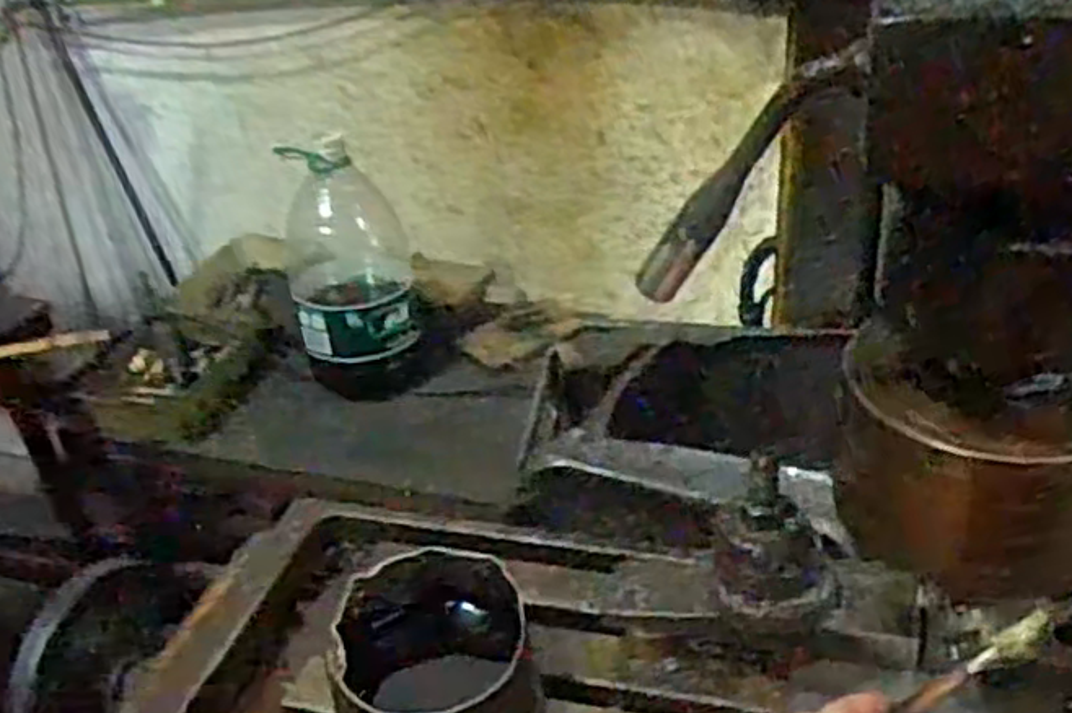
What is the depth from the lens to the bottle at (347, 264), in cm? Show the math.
Edges: (329, 135), (369, 397)
Real size parallel to the image plane ≈ 38.3 cm
Size in pixels = √((369 - 329)² + (397 - 135)²) = 265 px
Focal length ≈ 1060 px
Distance = focal length · real size / size in pixels = 1060 · 38.3 / 265 = 153.2 cm
